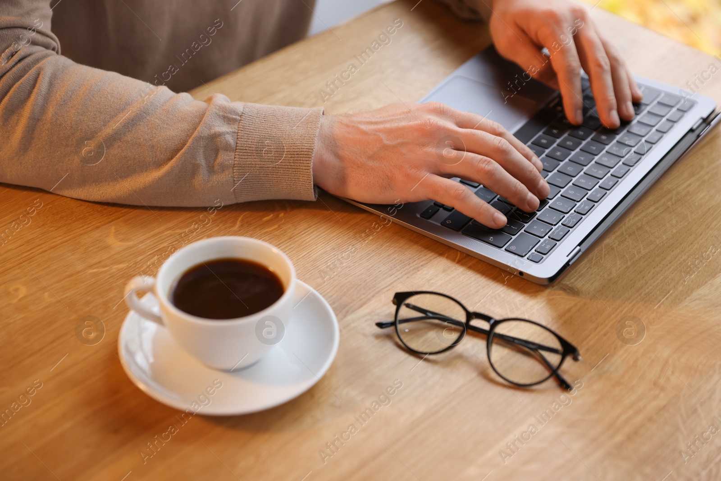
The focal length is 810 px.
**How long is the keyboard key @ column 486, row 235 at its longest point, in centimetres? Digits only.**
3.8

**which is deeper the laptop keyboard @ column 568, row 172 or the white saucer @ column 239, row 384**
laptop keyboard

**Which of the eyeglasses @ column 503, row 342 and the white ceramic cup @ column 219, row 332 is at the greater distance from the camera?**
eyeglasses

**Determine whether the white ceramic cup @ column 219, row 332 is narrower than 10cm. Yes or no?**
Yes.

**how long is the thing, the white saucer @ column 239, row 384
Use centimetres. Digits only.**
14.2

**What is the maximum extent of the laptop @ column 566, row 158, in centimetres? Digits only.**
33.0

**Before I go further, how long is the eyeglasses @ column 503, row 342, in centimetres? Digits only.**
13.8

